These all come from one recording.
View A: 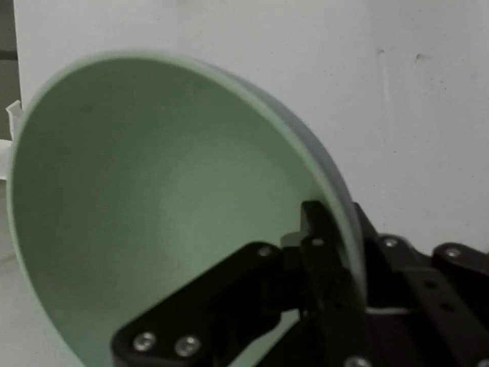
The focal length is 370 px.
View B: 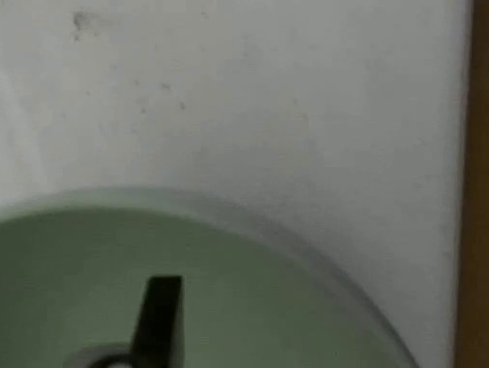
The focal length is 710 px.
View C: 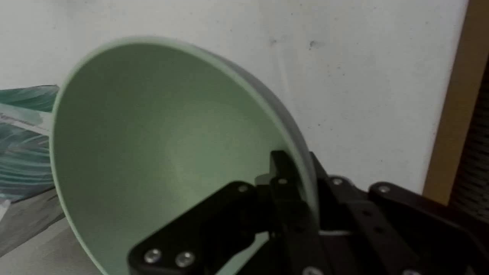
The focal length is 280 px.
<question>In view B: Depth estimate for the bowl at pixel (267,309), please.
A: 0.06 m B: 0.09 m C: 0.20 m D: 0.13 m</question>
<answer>C</answer>
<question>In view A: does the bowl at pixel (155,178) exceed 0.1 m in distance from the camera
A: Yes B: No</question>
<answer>A</answer>
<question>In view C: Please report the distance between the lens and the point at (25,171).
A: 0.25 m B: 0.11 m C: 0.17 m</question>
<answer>A</answer>
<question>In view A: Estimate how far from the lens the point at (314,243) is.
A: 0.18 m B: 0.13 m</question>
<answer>B</answer>
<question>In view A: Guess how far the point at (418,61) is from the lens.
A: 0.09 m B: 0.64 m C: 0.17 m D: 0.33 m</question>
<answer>D</answer>
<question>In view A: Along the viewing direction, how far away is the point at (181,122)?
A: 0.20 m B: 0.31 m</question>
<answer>A</answer>
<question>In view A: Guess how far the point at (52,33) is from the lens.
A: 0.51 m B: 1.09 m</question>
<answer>A</answer>
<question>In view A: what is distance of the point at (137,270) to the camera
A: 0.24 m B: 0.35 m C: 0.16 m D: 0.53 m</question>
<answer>A</answer>
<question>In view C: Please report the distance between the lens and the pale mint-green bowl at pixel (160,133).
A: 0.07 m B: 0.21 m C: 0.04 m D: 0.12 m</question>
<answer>B</answer>
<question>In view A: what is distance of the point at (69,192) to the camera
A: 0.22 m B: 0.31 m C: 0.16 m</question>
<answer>A</answer>
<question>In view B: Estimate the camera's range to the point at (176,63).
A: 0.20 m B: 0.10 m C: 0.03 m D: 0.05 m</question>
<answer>A</answer>
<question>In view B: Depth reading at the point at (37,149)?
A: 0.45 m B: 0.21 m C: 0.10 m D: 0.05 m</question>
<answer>B</answer>
